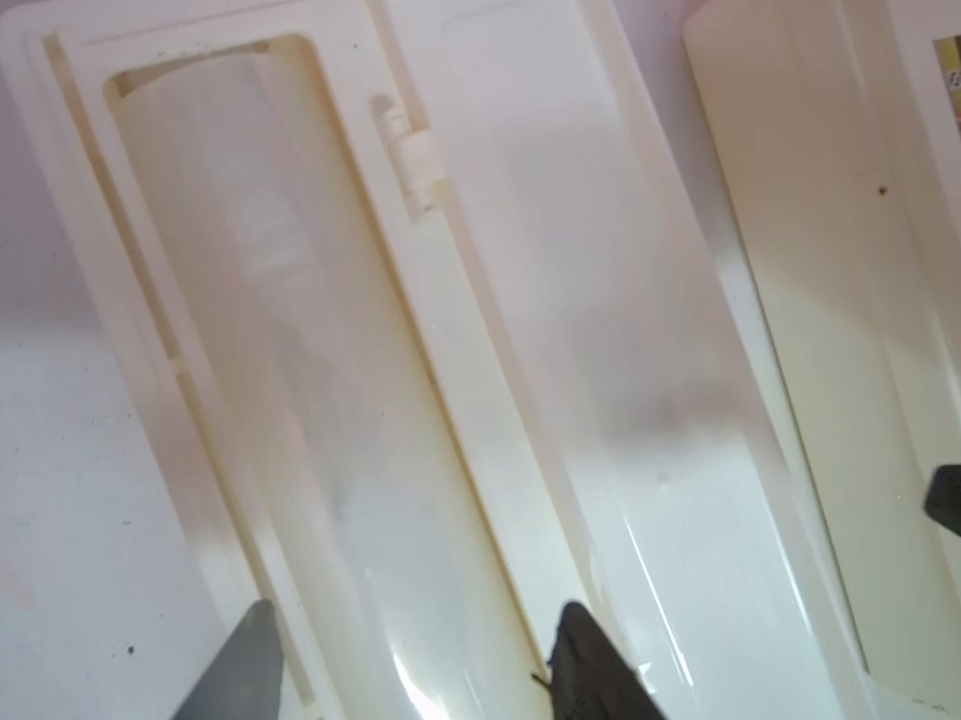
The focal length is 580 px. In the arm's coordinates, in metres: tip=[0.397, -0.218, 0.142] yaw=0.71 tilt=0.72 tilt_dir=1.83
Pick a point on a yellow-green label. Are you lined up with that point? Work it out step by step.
Yellow-green label: at (960, 57)
Spot straight below the gripper: (287, 510)
Offset right in the picture ≈ 0.246 m
Offset up in the picture ≈ 0.164 m
Picture right, in the arm's axes = (cos(yaw), sin(yaw)) = (cos(0.71), sin(0.71)) = (0.758, 0.652)
Picture up, in the arm's axes = (-sin(yaw), cos(yaw)) = (-0.652, 0.758)
Move = offset right × picture right + offset up × picture up = 0.246 × (0.758, 0.652) + 0.164 × (-0.652, 0.758) = (0.080, 0.285) m
Target = tip + move = (0.397, -0.218) + (0.080, 0.285) = (0.477, 0.067) m
Distance to move = √(0.080² + 0.285²) = 0.296 m
Lined up (within 0.02 m)? 0.296 ≥ 0.02, so no
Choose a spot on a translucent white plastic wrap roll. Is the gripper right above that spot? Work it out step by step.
Translucent white plastic wrap roll: at (230, 136)
Spot straight below the gripper: (287, 510)
Offset right in the picture ≈ -0.031 m
Offset up in the picture ≈ 0.095 m
Picture right, in the arm's axes = (cos(yaw), sin(yaw)) = (cos(0.71), sin(0.71)) = (0.758, 0.652)
Picture up, in the arm's axes = (-sin(yaw), cos(yaw)) = (-0.652, 0.758)
Move = offset right × picture right + offset up × picture up = -0.031 × (0.758, 0.652) + 0.095 × (-0.652, 0.758) = (-0.085, 0.052) m
Target = tip + move = (0.397, -0.218) + (-0.085, 0.052) = (0.312, -0.166) m
Distance to move = √((-0.085)² + 0.052²) = 0.100 m
Lined up (within 0.02 m)? 0.100 ≥ 0.02, so no
